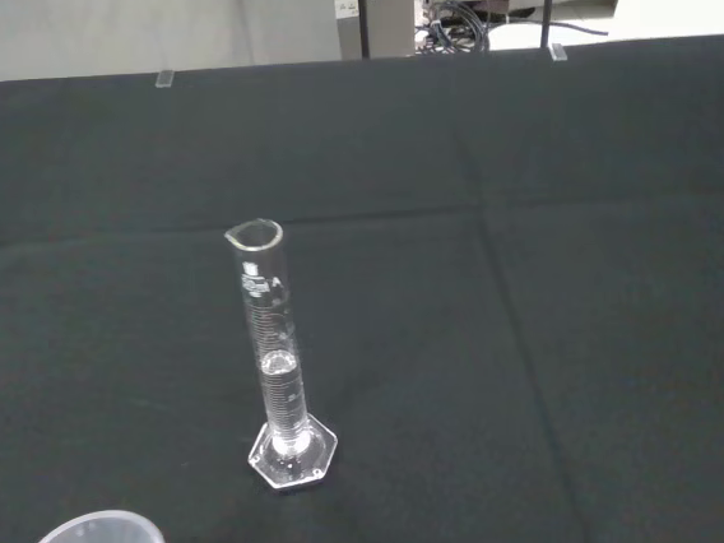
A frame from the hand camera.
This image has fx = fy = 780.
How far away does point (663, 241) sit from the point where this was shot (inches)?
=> ~28.0 inches
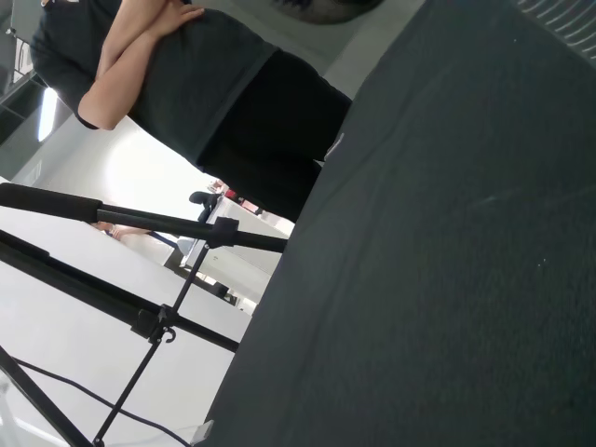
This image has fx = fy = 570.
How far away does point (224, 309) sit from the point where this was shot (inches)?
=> ~100.3 inches
